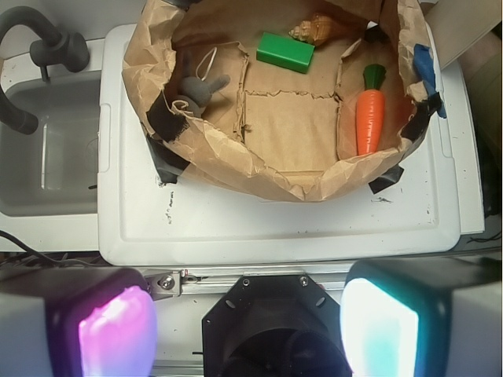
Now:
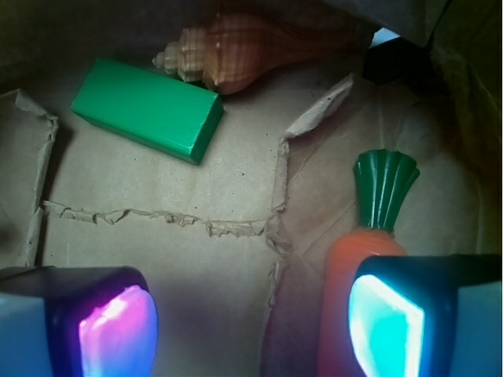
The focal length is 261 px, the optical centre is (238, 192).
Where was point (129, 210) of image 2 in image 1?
[280, 91]
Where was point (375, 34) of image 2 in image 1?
[368, 24]
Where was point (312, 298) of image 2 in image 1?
[352, 118]
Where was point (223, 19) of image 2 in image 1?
[318, 17]
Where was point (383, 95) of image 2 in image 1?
[372, 46]
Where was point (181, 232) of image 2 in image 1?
[302, 97]
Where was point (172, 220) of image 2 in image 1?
[298, 93]
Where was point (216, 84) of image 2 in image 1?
[314, 40]
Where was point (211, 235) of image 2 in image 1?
[313, 98]
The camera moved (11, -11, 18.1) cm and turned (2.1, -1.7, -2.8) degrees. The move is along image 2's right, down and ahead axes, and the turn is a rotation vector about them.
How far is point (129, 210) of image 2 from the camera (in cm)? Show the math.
Same point in image 1: (280, 91)
Lens distortion: small
Corrected for the turn = (280, 91) rotated by (-2.1, 1.7, 2.8) degrees = (292, 104)
Shift in x = 292 - 129 = 163 px
Pixels from centre = 292 - 238 = 54 px
Depth = (focal length * move right - pixels from centre * move ahead) / shift = (261 * 11 - 54 * 18.1) / 163 = (2871 - 977.4) / 163 = 1893.6 / 163 = 11.6 cm
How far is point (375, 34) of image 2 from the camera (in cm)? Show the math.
Same point in image 1: (368, 24)
Lens distortion: too large to triangulate
Depth ≈ 10.8 cm
